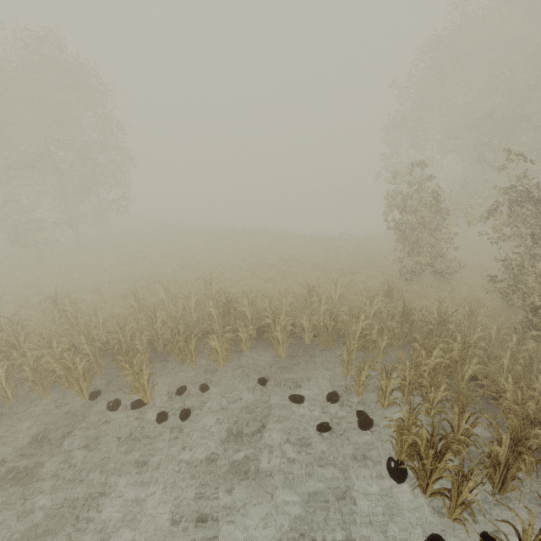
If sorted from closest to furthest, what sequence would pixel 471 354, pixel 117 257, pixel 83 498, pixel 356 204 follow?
pixel 83 498
pixel 471 354
pixel 117 257
pixel 356 204

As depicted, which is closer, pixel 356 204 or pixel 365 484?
pixel 365 484

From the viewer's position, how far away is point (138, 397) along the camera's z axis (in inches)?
319

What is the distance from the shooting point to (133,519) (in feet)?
17.5

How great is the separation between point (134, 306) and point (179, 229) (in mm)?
19035

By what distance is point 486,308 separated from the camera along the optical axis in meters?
11.0

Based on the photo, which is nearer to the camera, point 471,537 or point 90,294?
point 471,537

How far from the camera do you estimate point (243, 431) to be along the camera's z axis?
275 inches

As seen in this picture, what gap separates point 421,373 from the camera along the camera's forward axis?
7.55m

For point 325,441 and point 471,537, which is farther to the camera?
point 325,441

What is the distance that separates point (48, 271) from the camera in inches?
676

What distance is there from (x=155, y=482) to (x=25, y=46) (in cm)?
2262

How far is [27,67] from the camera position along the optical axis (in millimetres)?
16719

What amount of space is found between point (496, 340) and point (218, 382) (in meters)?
9.05

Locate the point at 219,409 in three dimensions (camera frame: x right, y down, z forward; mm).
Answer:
(-1440, 3916, 7617)

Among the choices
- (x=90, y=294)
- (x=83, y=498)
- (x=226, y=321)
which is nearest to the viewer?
(x=83, y=498)

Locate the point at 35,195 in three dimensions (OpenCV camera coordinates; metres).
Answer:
(-18.77, -5.96, 21.56)

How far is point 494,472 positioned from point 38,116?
94.2ft

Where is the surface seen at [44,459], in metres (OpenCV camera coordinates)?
(-5.43, 4.53, 6.49)

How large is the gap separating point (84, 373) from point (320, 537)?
7212 mm

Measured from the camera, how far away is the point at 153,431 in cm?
707

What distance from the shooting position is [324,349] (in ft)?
32.0

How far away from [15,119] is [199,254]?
14.7 metres
